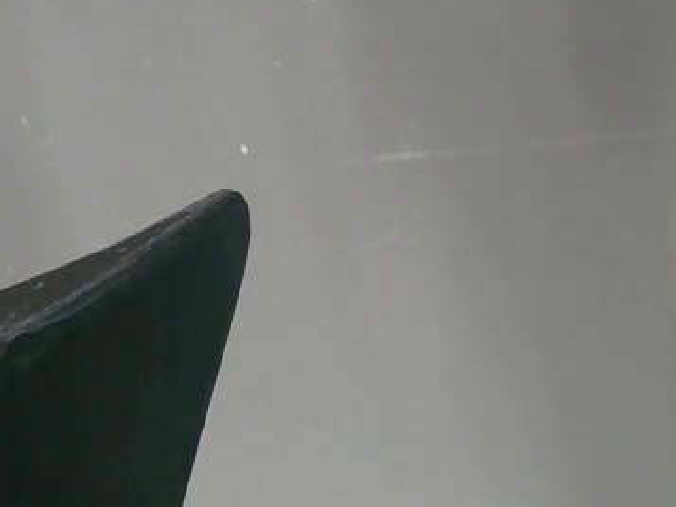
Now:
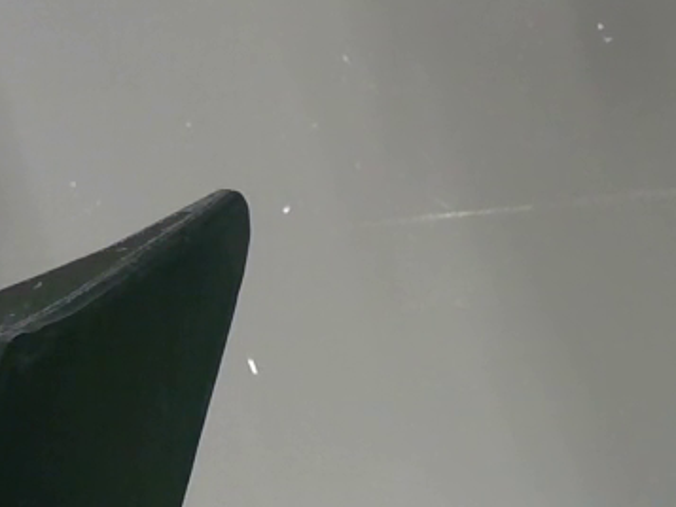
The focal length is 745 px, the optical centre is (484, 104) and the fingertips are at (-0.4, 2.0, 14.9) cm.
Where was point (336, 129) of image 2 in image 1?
[297, 68]
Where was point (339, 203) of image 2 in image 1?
[296, 142]
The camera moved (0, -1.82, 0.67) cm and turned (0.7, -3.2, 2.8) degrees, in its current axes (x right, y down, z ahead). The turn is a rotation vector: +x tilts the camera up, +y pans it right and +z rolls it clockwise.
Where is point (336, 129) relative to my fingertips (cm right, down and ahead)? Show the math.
Same point in image 1: (297, 68)
Lens distortion: small
Without the rotation = (297, 68) rotated by (-0.7, 3.2, -2.8) degrees = (339, 86)
Disparity in y = 86 − 129 = -43 px
Pixels from centre = 86 − 104 = -18 px
Depth = (focal length × move down − pixels from centre × move ahead) / disparity = (745 × (-1.82) − (-18) × 0.67) / (-43) = (-1355.9 − (-12.06)) / (-43) = -1343.84 / (-43) = 31.3 cm
Right of the camera = (x − centre x) × depth / focal length = (336 − 484) × 31.3 / 745 = -6.2 cm
Down from the camera = (y − centre y) × depth / focal length = (129 − 104) × 31.3 / 745 = 1.1 cm
From the fingertips = (right, down, depth) − fingertips = (-6.2, 1.1, 31.3) − (-0.4, 2.0, 14.9) = (-5.8, -0.9, 16.4) cm
Is that point where the fingertips would close? no
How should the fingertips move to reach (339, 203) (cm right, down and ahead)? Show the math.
Same point in image 1: (296, 142)
Lens distortion: small
Without the rotation = (296, 142) rotated by (-0.7, 3.2, -2.8) degrees = (342, 159)
Disparity in y = 159 − 203 = -44 px
Pixels from centre = 159 − 104 = 55 px
Depth = (focal length × move down − pixels from centre × move ahead) / disparity = (745 × (-1.82) − 55 × 0.67) / (-44) = (-1355.9 − 36.85) / (-44) = -1392.75 / (-44) = 31.7 cm
Right of the camera = (x − centre x) × depth / focal length = (339 − 484) × 31.7 / 745 = -6.2 cm
Down from the camera = (y − centre y) × depth / focal length = (203 − 104) × 31.7 / 745 = 4.2 cm
From the fingertips = (right, down, depth) − fingertips = (-6.2, 4.2, 31.7) − (-0.4, 2.0, 14.9) = (-5.8, 2.2, 16.8) cm
Is that point where the fingertips would close? no
